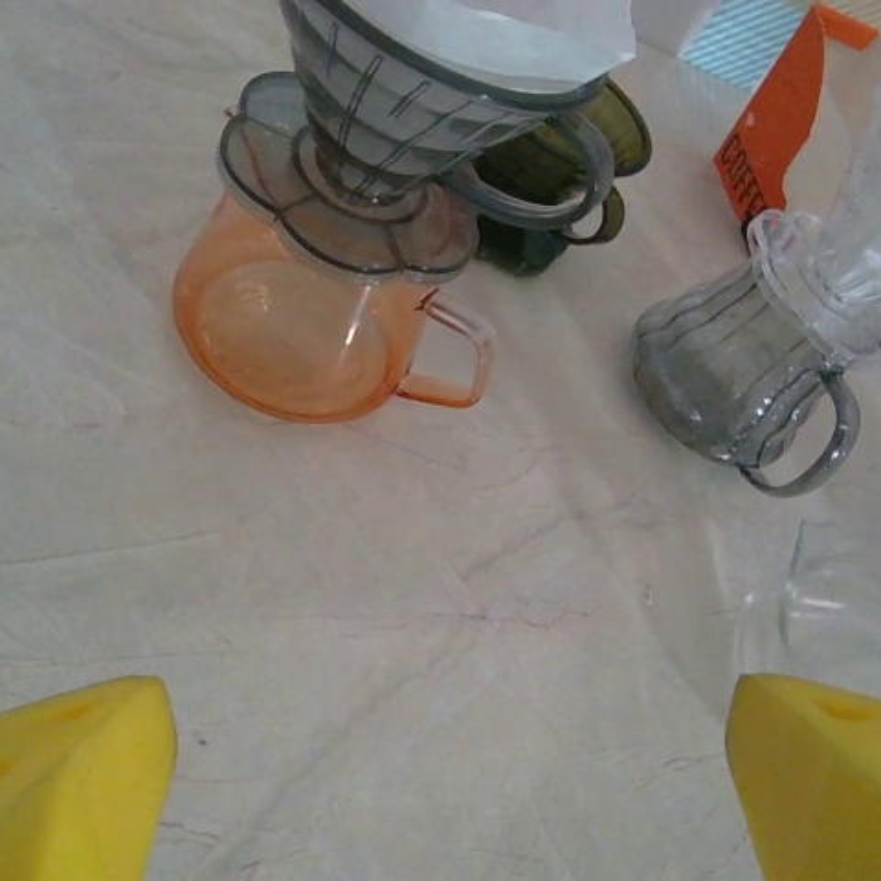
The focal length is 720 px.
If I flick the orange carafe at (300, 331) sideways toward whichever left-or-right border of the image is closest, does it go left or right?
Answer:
left
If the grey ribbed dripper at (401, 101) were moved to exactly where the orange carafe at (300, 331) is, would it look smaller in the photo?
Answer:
yes
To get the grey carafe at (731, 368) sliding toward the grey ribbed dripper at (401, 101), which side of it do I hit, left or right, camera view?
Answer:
right
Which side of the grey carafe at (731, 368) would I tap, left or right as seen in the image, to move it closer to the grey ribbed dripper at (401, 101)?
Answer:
right
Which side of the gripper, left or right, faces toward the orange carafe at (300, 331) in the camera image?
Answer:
left
